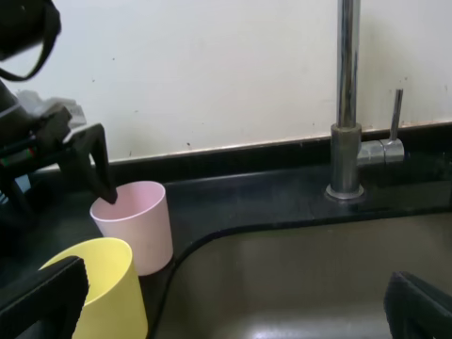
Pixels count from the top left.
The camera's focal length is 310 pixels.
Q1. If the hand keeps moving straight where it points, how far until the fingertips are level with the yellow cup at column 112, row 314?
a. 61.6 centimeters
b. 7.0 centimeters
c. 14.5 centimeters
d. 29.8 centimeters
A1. b. 7.0 centimeters

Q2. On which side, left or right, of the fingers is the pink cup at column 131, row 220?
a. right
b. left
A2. b. left

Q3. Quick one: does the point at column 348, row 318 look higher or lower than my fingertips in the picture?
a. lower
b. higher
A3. a. lower

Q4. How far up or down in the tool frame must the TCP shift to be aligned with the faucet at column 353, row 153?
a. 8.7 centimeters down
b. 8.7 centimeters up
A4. a. 8.7 centimeters down

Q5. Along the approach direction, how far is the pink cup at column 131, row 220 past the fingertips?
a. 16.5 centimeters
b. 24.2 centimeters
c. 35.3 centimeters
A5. a. 16.5 centimeters

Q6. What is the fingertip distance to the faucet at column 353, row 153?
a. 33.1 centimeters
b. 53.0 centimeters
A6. a. 33.1 centimeters

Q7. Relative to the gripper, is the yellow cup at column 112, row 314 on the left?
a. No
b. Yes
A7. b. Yes

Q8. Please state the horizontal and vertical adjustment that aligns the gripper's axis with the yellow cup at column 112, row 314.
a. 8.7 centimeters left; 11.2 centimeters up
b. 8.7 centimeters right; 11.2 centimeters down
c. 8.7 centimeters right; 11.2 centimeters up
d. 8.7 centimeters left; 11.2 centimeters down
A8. d. 8.7 centimeters left; 11.2 centimeters down

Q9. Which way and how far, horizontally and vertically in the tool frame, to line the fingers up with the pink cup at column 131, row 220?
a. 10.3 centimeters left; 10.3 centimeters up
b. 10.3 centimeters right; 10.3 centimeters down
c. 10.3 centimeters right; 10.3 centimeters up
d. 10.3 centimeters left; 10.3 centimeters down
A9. d. 10.3 centimeters left; 10.3 centimeters down

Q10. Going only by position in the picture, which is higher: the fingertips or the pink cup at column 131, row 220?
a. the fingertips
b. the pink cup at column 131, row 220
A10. b. the pink cup at column 131, row 220

